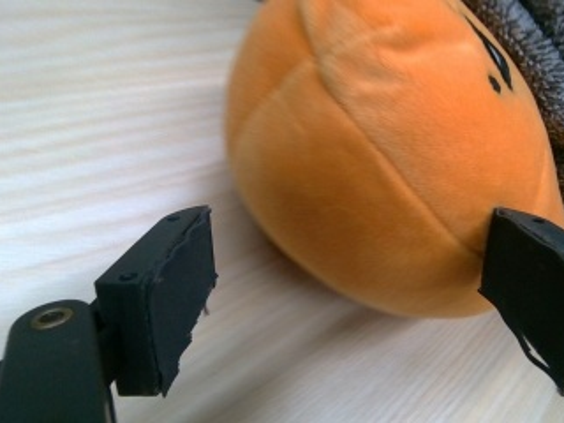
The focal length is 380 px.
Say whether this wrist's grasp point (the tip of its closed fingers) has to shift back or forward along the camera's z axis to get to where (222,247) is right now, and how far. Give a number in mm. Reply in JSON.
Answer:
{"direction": "forward", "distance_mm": 36}

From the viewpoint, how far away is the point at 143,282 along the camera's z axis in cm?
6.7

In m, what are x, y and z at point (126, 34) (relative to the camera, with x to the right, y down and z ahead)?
(-0.076, -0.087, 0.195)

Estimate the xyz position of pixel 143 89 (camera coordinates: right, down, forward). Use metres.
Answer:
(-0.062, -0.055, 0.179)

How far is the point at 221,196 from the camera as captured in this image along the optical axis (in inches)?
6.32

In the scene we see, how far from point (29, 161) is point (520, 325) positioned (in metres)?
0.16

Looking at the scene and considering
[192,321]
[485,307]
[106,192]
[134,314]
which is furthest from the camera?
[106,192]

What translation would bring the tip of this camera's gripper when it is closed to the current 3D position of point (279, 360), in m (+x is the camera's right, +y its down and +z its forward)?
(-0.020, 0.043, 0.019)

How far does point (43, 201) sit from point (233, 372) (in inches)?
3.32

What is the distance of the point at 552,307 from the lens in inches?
2.75

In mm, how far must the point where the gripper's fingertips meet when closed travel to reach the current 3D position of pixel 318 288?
47

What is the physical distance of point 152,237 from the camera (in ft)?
0.28

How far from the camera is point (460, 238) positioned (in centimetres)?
9.1

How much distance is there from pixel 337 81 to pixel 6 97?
12.9cm

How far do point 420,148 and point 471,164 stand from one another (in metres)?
0.02

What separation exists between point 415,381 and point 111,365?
11.8cm

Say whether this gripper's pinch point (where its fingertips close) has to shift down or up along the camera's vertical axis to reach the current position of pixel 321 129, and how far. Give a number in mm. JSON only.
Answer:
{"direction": "up", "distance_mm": 29}

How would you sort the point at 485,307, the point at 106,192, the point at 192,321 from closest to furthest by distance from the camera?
the point at 192,321, the point at 485,307, the point at 106,192

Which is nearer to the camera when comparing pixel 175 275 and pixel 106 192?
pixel 175 275

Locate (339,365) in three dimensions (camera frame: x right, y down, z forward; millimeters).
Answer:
(21, 56, 137)

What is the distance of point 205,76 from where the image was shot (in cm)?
19.9

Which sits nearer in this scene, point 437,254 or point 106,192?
point 437,254

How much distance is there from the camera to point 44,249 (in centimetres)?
12.5

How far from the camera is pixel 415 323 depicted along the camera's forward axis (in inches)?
6.29

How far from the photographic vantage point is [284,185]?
11.1cm

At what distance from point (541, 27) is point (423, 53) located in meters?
0.07

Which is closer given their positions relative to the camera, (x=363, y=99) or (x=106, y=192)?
(x=363, y=99)
